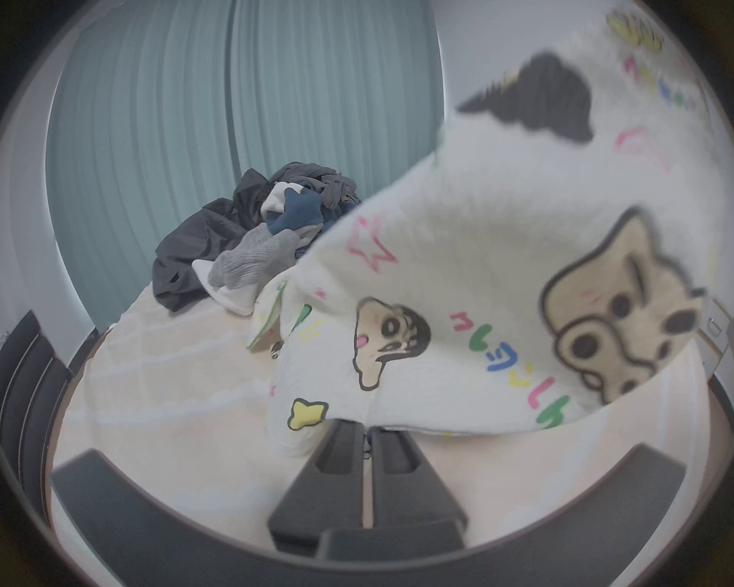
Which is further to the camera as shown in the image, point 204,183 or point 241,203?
point 204,183

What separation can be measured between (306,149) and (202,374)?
1.37 m

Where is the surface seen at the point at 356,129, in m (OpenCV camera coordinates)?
(-0.069, -1.131, 1.127)

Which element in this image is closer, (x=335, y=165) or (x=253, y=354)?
(x=253, y=354)

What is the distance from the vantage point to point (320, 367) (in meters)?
0.09

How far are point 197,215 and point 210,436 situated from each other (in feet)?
1.36

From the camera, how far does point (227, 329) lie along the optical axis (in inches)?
7.59

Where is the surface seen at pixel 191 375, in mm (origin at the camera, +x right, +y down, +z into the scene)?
(-161, 76, 137)

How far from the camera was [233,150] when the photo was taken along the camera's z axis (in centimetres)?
85.6

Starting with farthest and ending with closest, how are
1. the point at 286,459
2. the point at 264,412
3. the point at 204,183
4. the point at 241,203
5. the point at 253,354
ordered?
the point at 204,183, the point at 241,203, the point at 253,354, the point at 264,412, the point at 286,459

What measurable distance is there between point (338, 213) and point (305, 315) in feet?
1.01

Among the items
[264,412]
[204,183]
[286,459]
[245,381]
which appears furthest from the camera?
[204,183]

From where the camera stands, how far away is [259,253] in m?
0.18

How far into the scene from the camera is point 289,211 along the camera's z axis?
30.5cm

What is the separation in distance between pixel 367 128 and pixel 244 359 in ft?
5.24

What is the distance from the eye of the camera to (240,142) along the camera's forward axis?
0.85 meters

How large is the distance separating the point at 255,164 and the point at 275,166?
11.9 cm

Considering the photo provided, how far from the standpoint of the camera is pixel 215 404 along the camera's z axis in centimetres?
11.6

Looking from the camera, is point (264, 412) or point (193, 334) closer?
point (264, 412)

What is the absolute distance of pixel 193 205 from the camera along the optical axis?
884 mm

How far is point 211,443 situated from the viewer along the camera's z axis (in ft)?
0.29

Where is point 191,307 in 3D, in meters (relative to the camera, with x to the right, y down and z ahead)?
(-0.263, 0.022, 0.238)

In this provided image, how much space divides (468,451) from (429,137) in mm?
2079
